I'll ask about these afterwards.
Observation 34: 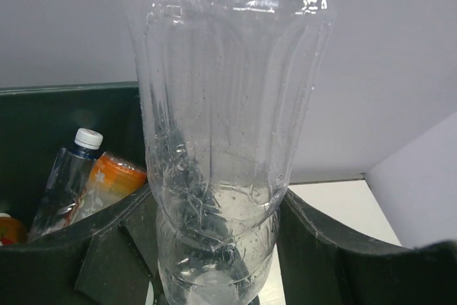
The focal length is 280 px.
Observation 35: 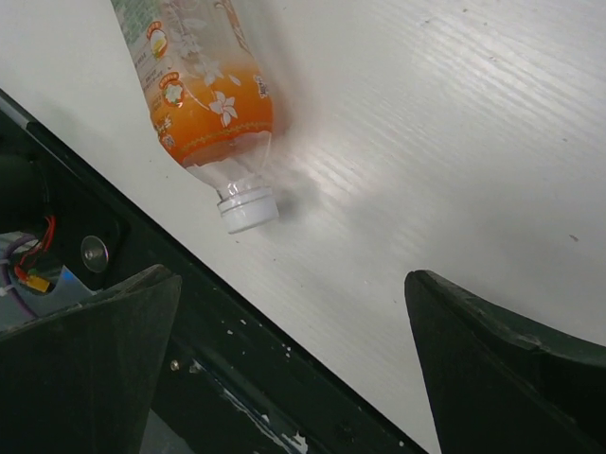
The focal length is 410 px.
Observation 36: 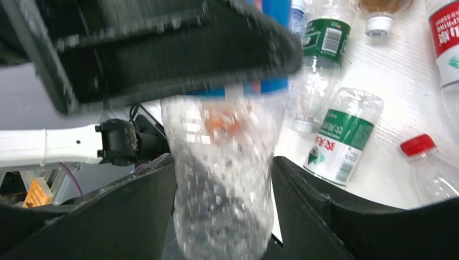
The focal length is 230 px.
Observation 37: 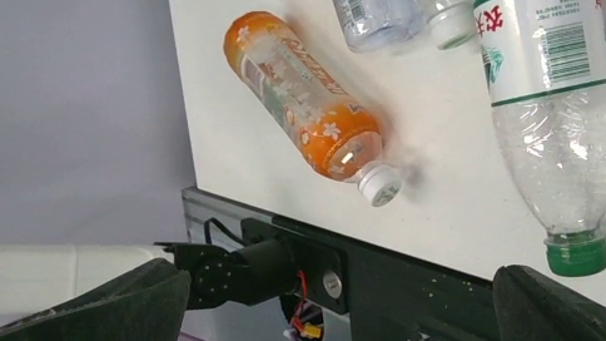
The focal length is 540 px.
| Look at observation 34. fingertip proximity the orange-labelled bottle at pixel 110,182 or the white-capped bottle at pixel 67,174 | orange-labelled bottle |
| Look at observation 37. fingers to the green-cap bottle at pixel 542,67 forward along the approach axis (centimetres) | 13.9 |
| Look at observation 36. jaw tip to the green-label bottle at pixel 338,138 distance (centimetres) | 21.4 |
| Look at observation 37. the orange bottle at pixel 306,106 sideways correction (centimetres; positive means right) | -3.0 |
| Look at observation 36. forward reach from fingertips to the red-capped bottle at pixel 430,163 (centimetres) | 7.3 |
